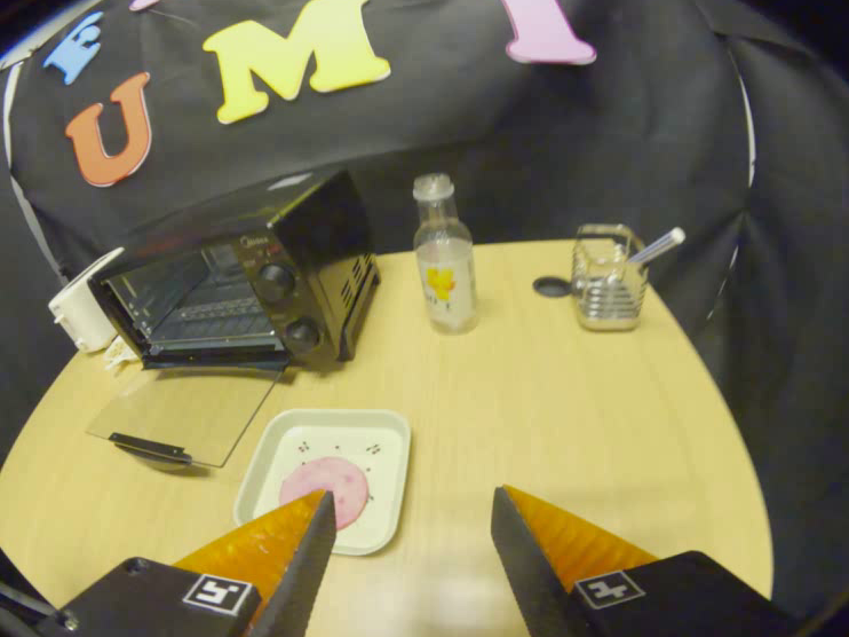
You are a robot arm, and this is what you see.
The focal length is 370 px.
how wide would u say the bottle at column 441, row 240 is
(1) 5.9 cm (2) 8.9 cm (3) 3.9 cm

(1)

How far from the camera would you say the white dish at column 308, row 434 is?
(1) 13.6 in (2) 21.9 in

(1)

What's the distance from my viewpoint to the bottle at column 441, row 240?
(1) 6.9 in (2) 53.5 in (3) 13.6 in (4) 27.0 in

(3)

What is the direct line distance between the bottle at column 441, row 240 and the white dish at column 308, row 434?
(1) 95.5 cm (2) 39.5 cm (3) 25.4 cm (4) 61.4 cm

(3)

